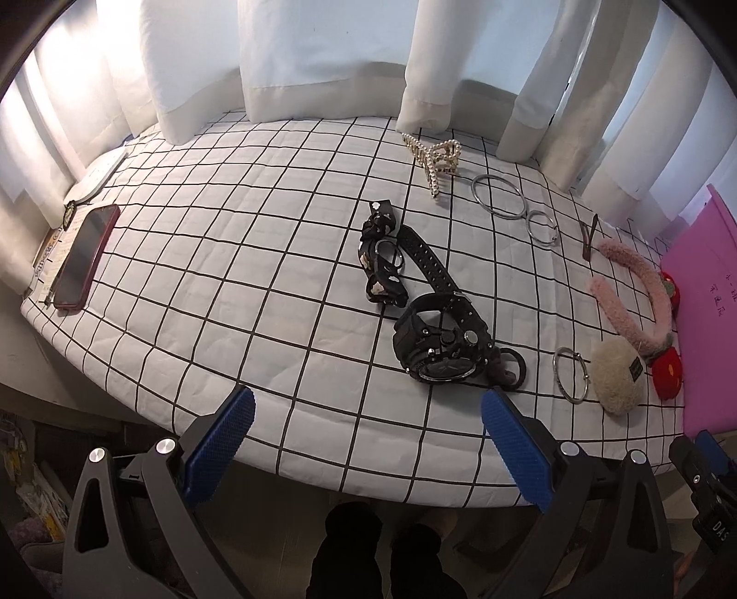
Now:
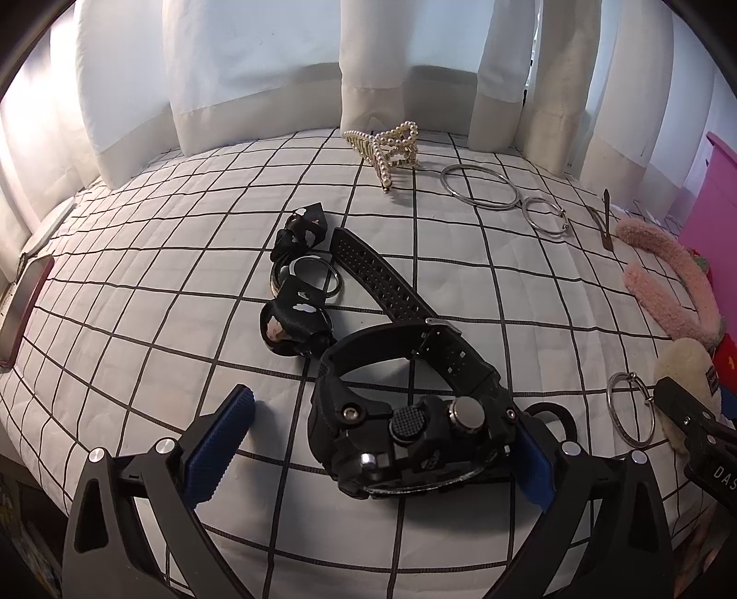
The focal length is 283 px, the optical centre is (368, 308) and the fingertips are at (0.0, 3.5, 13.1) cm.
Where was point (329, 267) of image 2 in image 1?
[395, 248]
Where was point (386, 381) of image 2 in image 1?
[427, 322]
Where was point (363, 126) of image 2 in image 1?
[416, 129]
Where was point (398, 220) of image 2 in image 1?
[439, 220]
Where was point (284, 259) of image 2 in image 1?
[372, 242]
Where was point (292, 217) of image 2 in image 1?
[375, 213]
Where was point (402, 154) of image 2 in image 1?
[446, 162]
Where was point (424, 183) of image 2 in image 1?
[459, 189]
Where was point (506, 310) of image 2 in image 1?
[498, 291]
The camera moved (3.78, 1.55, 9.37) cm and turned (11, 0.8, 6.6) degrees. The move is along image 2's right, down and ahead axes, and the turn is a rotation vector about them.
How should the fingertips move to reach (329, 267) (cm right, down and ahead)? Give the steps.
In image 1: (395, 248)
Lens distortion: small
With the camera's turn undone = (395, 248) rotated by (-11, -0.8, -6.6) degrees = (387, 301)
Parallax in x = 387 - 329 = 58 px
Pixels from centre = 387 - 368 = 19 px
Depth = (focal length * move right - pixels from centre * move ahead) / parallax = (283 * 3.78 - 19 * 9.37) / 58 = (1069.74 - 178.03) / 58 = 891.71 / 58 = 15.4 cm
Right of the camera = (x - centre x) * depth / focal length = (329 - 368) * 15.4 / 283 = -2.1 cm
Down from the camera = (y - centre y) * depth / focal length = (267 - 308) * 15.4 / 283 = -2.2 cm
From the fingertips = (right, down, depth) - fingertips = (-2.1, -2.2, 15.4) - (0.0, 3.5, 13.1) = (-2.1, -5.7, 2.3) cm
Between the fingers? no
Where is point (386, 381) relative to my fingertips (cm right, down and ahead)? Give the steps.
In image 1: (427, 322)
Lens distortion: small
With the camera's turn undone = (427, 322) rotated by (-11, -0.8, -6.6) degrees = (429, 371)
Parallax in x = 429 - 386 = 43 px
Pixels from centre = 429 - 368 = 61 px
Depth = (focal length * move right - pixels from centre * move ahead) / parallax = (283 * 3.78 - 61 * 9.37) / 43 = (1069.74 - 571.57) / 43 = 498.17 / 43 = 11.6 cm
Right of the camera = (x - centre x) * depth / focal length = (386 - 368) * 11.6 / 283 = 0.7 cm
Down from the camera = (y - centre y) * depth / focal length = (381 - 308) * 11.6 / 283 = 3.0 cm
From the fingertips = (right, down, depth) - fingertips = (0.7, 3.0, 11.6) - (0.0, 3.5, 13.1) = (0.7, -0.5, -1.5) cm
Between the fingers? yes
